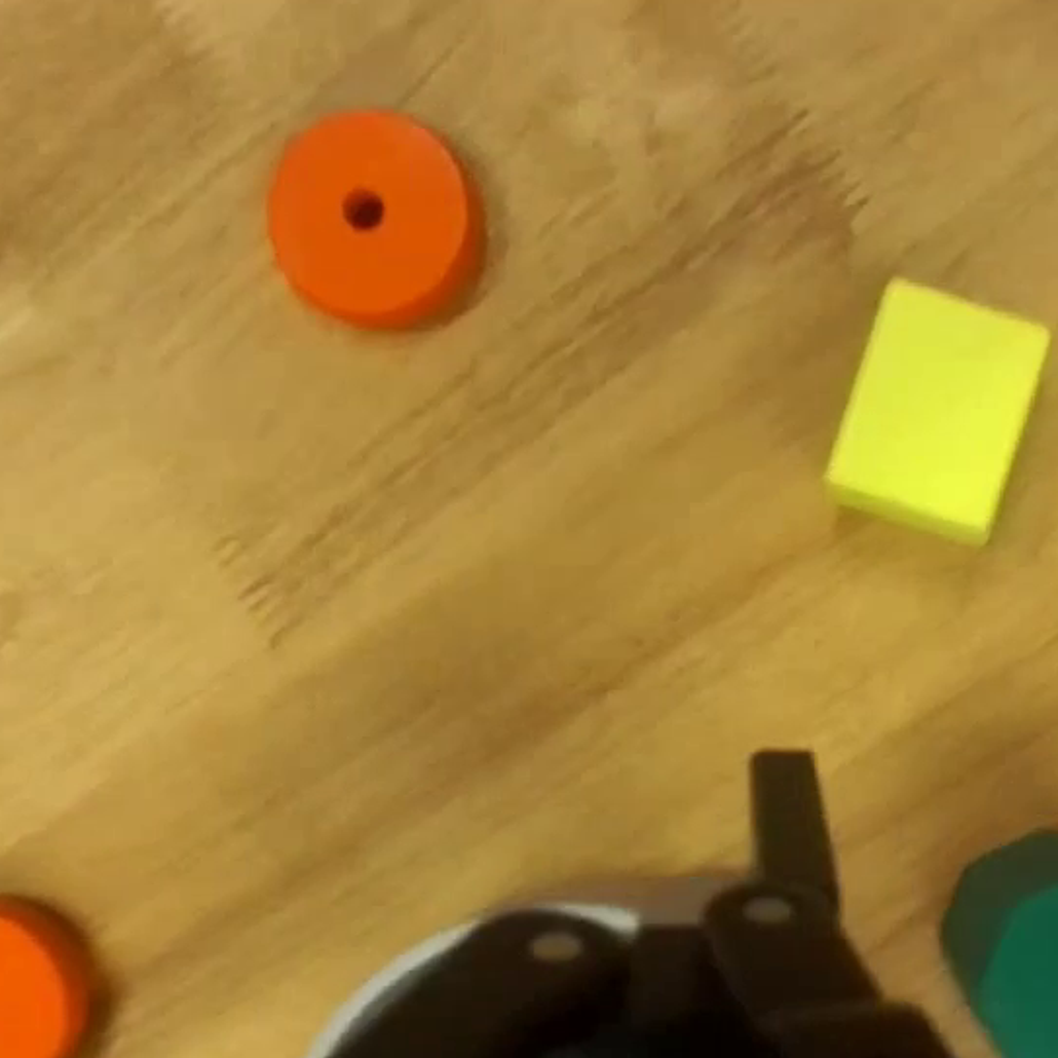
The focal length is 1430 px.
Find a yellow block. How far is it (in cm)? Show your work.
Position in the image: (953, 355)
Opposite edges: (902, 521), (971, 302)
Size in pixels = sqrt((971 - 902)**2 + (521 - 302)**2) = 230 px
Real size ~ 3.7 cm
Depth = focal length * real size / size in pixels = 1430 * 3.7 / 230 = 23.0 cm
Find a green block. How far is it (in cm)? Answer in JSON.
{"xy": [1049, 1002], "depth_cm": 22.7}
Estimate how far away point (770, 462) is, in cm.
26.2
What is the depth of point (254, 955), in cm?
26.8
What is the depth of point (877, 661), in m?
0.264
